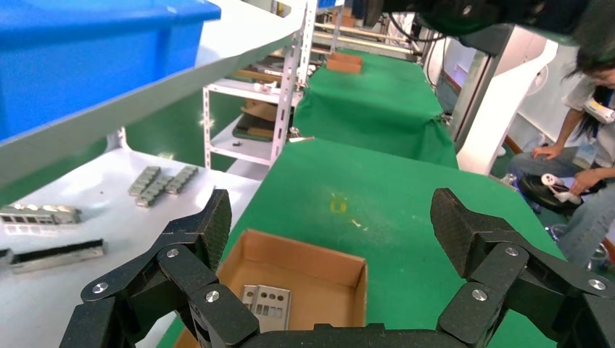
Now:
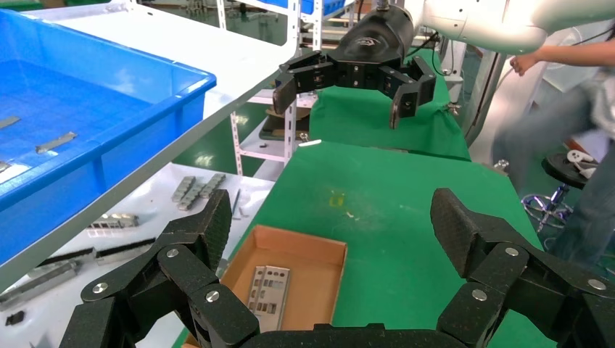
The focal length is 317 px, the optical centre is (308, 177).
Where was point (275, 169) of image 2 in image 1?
[248, 170]
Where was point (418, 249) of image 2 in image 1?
[441, 269]
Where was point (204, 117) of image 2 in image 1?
[197, 65]
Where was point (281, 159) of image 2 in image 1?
[255, 159]
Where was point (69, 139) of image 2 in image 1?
out of view
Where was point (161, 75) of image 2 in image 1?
out of view
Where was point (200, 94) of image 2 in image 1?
[197, 22]
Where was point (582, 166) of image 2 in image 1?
[555, 189]
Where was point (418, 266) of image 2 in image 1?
[446, 290]
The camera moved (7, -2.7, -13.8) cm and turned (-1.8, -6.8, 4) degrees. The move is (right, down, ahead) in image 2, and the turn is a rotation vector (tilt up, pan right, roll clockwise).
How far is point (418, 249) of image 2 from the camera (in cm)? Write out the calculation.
Match in image 1: (441, 269)
Lens distortion: small
Without the rotation = (441, 269) rotated by (1.8, 6.8, -4) degrees = (493, 252)
Parallax in x = 493 − 418 = 75 px
Pixels from centre = 493 − 308 = 185 px
Depth = (focal length × move right − pixels from centre × move ahead) / parallax = (317 × 7 − 185 × (-13.8)) / 75 = (2219 − (-2553)) / 75 = 4772 / 75 = 63.6 cm
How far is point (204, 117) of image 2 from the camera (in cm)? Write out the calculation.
Match in image 1: (197, 65)
Lens distortion: small
Without the rotation = (197, 65) rotated by (1.8, 6.8, -4) degrees = (229, 64)
Parallax in y = 64 − 117 = -53 px
Pixels from centre = 64 − 177 = -113 px
Depth = (focal length × move down − pixels from centre × move ahead) / parallax = (317 × (-2.7) − (-113) × (-13.8)) / (-53) = (-855.9 − 1559.4) / (-53) = -2415.3 / (-53) = 45.6 cm
